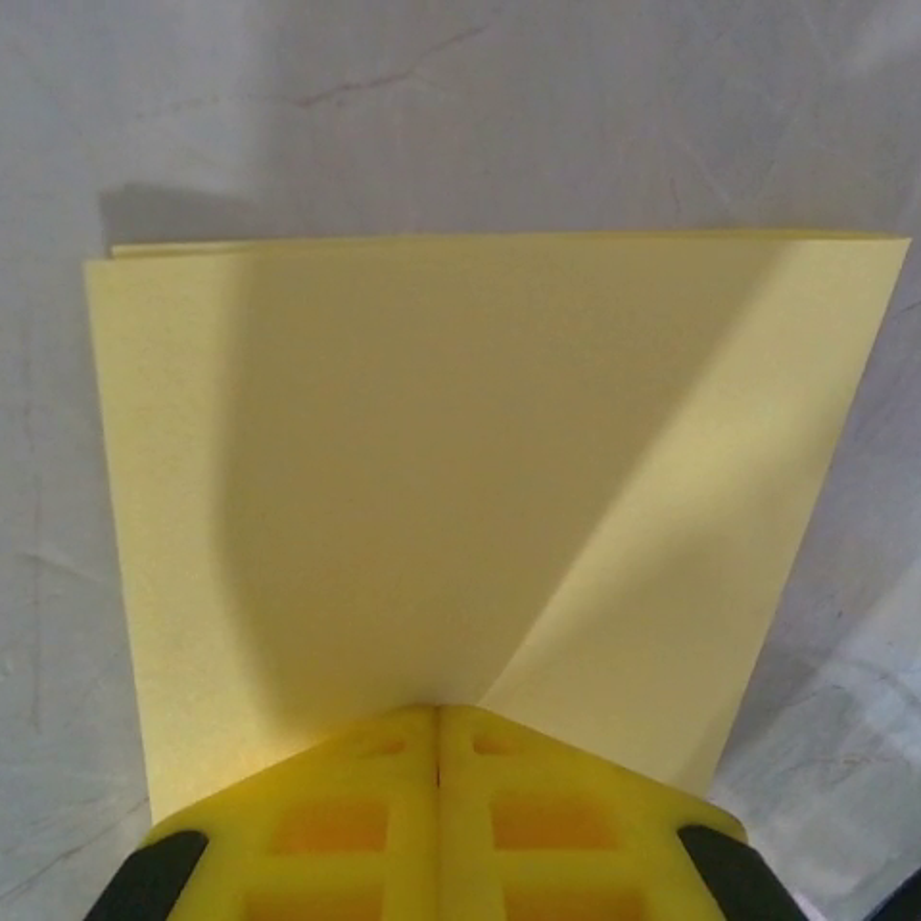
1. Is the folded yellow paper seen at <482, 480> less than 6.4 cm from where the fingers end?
yes
